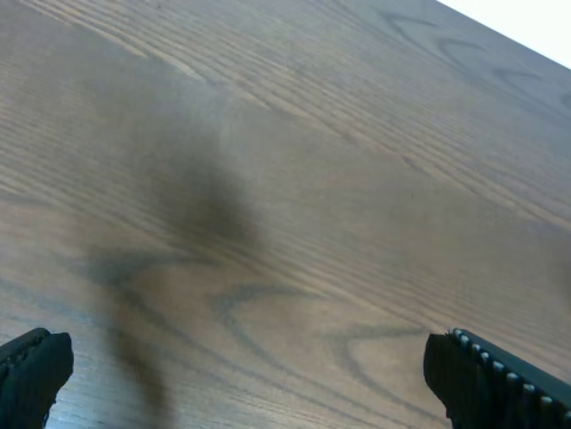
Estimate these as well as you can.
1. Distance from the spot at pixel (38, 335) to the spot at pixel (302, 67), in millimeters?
Roughly 429 millimeters.
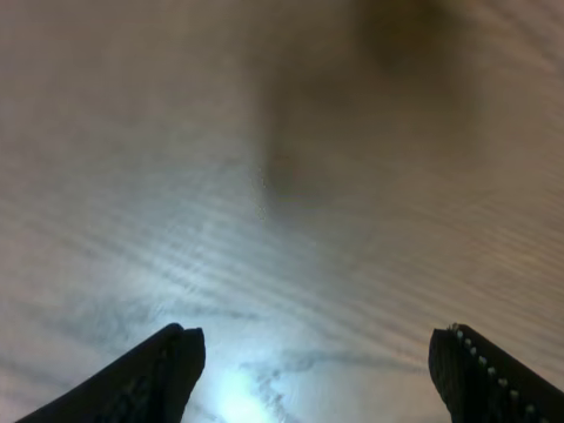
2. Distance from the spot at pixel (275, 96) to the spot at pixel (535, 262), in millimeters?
Roughly 174 millimeters.
